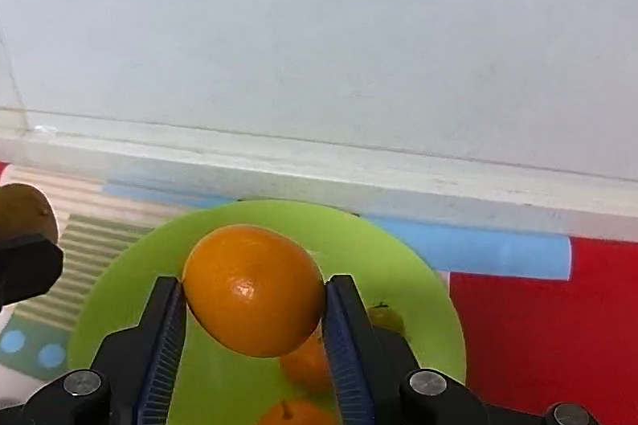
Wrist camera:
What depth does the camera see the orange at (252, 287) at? about 10.4 centimeters
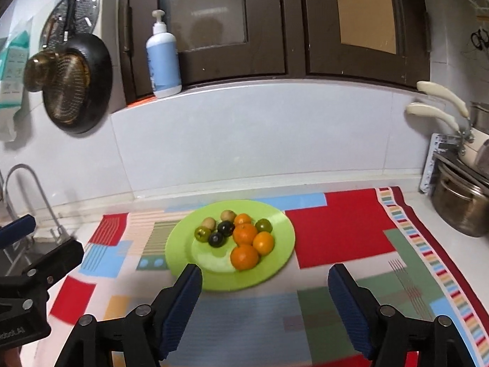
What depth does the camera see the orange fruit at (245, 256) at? about 29.5 centimeters
